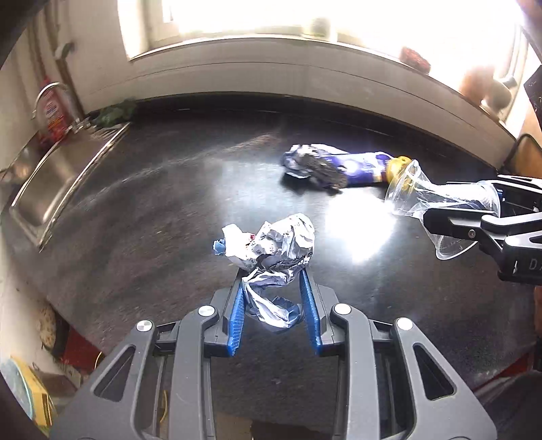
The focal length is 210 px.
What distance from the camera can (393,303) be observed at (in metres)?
0.201

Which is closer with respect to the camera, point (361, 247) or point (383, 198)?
point (361, 247)

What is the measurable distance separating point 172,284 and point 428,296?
317mm

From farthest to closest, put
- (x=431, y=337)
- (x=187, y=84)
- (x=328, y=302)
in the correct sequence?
(x=187, y=84)
(x=431, y=337)
(x=328, y=302)

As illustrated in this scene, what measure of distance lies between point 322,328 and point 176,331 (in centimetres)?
6.0

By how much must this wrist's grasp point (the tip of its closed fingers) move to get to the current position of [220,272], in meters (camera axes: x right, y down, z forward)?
(-0.057, 0.022, 0.090)

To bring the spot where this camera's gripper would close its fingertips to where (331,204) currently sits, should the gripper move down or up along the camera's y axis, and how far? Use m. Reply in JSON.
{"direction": "up", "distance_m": 0.057}

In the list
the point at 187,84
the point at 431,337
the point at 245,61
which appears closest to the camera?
the point at 431,337

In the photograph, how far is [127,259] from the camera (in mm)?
221

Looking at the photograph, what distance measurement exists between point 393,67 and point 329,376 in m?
0.512

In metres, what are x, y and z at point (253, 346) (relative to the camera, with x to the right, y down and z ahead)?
(-0.019, 0.124, 0.178)

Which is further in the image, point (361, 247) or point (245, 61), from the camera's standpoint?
point (245, 61)

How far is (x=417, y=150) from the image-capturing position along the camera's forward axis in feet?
1.254

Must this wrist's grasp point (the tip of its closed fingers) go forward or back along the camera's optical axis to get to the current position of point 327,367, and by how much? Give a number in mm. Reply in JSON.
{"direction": "forward", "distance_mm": 35}

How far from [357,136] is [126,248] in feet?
1.499

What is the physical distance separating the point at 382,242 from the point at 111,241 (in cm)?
37.5

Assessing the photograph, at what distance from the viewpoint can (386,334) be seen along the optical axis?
6.6 cm

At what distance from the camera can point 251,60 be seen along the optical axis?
0.337 meters

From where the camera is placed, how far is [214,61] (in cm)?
34.4

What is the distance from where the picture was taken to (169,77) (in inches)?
14.84

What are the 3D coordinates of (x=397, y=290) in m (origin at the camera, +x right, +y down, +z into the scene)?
(0.152, 0.085, 0.209)

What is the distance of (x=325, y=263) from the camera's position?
231 millimetres

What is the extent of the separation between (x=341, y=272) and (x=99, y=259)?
324 mm

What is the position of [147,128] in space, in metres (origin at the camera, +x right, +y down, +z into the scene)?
(-0.298, -0.220, 0.399)

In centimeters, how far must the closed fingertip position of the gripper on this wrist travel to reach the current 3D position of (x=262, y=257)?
1.9

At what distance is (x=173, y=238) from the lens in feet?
0.791

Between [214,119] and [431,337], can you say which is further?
[214,119]
